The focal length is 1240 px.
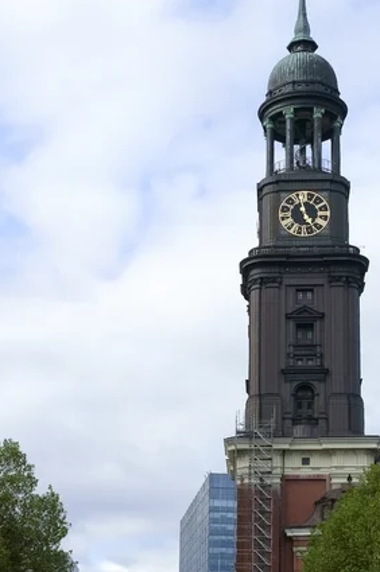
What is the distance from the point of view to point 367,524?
7637cm

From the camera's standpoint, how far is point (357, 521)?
253 ft

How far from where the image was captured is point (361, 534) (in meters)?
75.9

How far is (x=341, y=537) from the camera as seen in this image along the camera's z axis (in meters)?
78.4

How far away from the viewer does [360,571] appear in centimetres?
7385
